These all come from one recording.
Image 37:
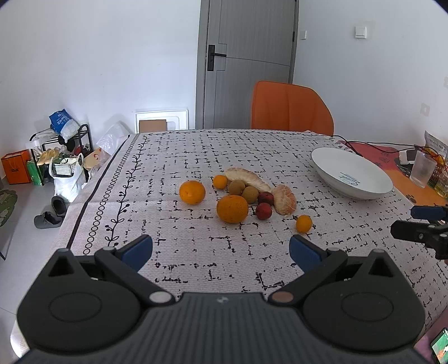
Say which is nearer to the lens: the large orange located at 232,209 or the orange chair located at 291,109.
large orange

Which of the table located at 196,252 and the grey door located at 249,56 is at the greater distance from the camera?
grey door

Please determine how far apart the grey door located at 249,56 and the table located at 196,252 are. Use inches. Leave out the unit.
70.3

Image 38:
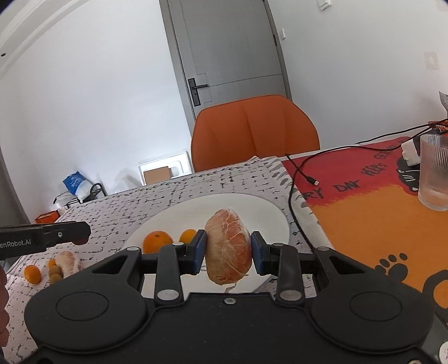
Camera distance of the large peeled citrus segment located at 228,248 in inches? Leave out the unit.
4.7

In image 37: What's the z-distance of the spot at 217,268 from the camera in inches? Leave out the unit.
8.7

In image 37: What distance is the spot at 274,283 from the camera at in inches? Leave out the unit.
8.1

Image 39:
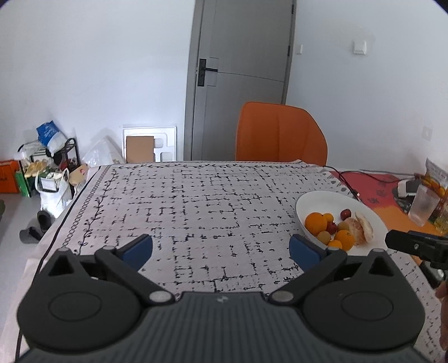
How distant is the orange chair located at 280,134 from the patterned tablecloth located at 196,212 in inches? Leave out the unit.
26.2

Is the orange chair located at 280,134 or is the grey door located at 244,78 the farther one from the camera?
grey door

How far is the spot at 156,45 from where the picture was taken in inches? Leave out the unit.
50.9

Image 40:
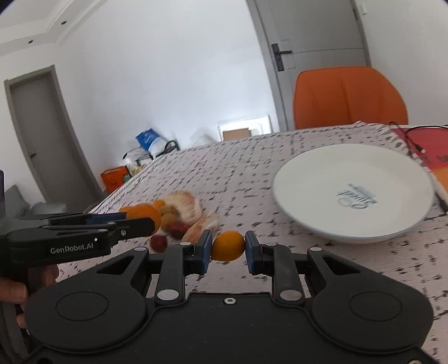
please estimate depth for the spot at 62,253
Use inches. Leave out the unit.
4.0

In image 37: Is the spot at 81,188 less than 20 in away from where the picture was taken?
nope

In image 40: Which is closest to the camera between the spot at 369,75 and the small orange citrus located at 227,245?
small orange citrus located at 227,245

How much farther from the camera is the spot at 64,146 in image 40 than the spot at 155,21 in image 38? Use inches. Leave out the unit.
27.9

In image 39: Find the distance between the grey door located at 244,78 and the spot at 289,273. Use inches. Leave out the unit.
65.3

